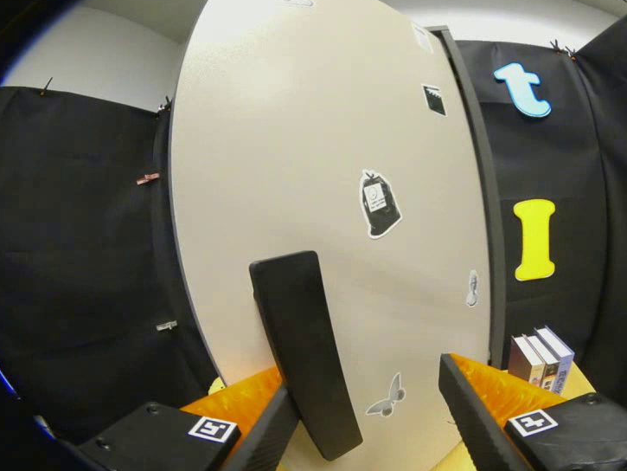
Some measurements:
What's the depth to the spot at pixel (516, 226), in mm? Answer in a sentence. The camera is separated from the spot at pixel (516, 226) by 873mm.
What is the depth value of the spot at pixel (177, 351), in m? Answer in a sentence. Looking through the camera, the spot at pixel (177, 351) is about 1.029m away.
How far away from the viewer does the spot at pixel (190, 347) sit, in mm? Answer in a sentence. The spot at pixel (190, 347) lies at roughly 1069mm from the camera.
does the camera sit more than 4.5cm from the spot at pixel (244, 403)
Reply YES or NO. YES
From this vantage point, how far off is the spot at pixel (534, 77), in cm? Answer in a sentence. The spot at pixel (534, 77) lies at roughly 77.3cm from the camera.
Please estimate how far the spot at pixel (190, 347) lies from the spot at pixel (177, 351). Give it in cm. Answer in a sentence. Measured point to point, the spot at pixel (190, 347) and the spot at pixel (177, 351) are 6.7cm apart.
